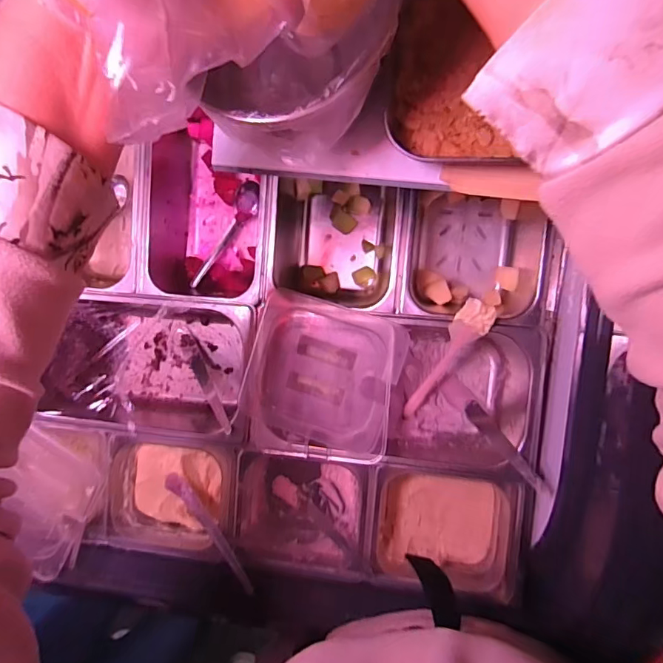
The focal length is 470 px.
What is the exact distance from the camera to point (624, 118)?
0.477 ft

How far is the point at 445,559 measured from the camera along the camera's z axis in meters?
0.621

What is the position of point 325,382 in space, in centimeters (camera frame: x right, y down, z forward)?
(-0.8, 6.2, 56.7)

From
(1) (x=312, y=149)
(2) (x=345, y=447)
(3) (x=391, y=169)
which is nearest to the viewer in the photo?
(1) (x=312, y=149)

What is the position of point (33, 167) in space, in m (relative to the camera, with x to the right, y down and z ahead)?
(-0.124, -0.068, 0.190)

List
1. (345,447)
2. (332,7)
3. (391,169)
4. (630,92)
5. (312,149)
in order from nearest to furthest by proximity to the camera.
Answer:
(630,92)
(332,7)
(312,149)
(391,169)
(345,447)

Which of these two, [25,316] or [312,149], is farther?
[312,149]

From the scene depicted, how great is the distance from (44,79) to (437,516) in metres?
0.612

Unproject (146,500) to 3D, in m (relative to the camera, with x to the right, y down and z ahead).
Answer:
(-0.261, 0.238, 0.643)

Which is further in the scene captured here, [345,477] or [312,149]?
[345,477]

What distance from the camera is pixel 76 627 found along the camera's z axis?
35.13 inches

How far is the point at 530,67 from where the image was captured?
153 mm

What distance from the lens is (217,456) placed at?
0.587 m

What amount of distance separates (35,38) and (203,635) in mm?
1202

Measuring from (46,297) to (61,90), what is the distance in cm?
9.0

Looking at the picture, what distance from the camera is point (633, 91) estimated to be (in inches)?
5.52

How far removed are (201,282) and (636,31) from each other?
583 mm

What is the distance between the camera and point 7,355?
0.649 ft

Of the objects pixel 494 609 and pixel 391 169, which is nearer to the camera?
pixel 391 169

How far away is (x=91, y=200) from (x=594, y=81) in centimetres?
20.6

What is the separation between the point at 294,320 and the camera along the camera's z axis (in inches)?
21.97

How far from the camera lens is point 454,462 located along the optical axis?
564 millimetres

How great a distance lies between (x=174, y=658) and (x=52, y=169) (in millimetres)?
1081
